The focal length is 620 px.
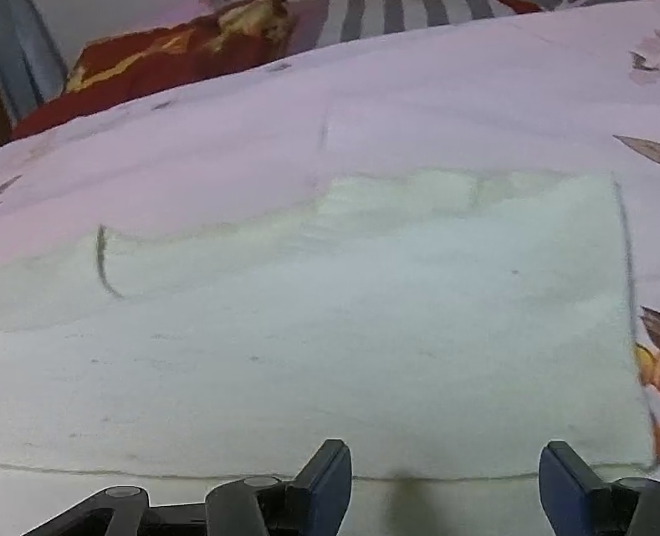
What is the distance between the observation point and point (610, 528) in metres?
0.083

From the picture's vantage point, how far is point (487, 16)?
1252 mm

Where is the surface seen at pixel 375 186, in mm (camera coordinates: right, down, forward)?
(22, -41, 315)

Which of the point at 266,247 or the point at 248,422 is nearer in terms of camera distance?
the point at 248,422

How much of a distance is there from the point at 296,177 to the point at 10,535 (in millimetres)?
234

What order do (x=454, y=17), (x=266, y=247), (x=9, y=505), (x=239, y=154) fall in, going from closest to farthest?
(x=9, y=505)
(x=266, y=247)
(x=239, y=154)
(x=454, y=17)

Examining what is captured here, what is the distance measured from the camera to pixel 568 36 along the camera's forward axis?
41.3cm

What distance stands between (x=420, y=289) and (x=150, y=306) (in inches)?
5.14

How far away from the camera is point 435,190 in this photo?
11.81 inches

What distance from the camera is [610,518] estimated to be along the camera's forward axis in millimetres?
84

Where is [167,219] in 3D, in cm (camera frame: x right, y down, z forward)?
(-9.4, -2.8, 35.2)

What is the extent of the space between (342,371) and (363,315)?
0.028 m

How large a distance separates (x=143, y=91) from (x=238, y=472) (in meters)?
1.116

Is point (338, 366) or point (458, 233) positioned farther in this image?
point (458, 233)

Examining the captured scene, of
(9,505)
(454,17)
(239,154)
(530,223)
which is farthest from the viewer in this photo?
(454,17)

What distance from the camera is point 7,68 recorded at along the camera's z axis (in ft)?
5.622

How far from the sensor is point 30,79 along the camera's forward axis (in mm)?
1743

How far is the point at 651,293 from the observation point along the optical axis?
0.217 meters

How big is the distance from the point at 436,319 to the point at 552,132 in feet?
0.494

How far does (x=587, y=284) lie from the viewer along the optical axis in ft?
0.740

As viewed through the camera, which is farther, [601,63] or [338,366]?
[601,63]

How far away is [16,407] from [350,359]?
16.5 cm

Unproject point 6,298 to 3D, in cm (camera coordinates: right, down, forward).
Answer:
(-19.8, 1.5, 34.2)
